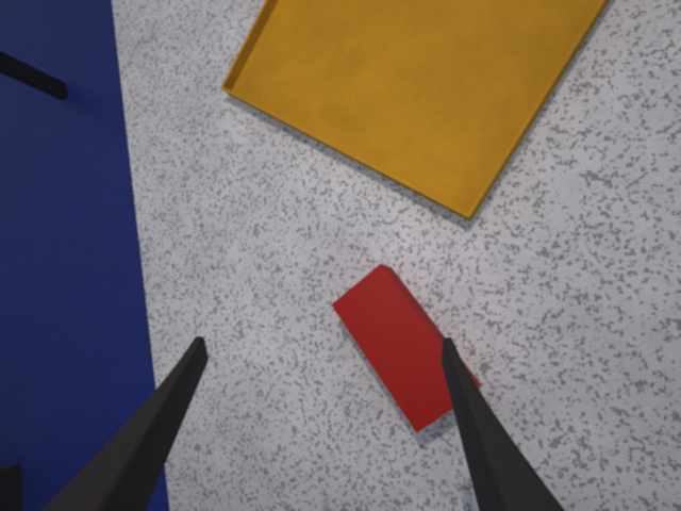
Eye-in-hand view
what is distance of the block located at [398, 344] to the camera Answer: 9.6 in
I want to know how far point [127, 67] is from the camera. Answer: 16.8 in
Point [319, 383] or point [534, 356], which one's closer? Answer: point [534, 356]
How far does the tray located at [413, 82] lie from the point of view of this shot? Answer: 11.1 in
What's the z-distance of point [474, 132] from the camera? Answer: 10.3 in
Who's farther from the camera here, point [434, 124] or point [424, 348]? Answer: point [434, 124]
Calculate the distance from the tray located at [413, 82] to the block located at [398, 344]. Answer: 7.3 in
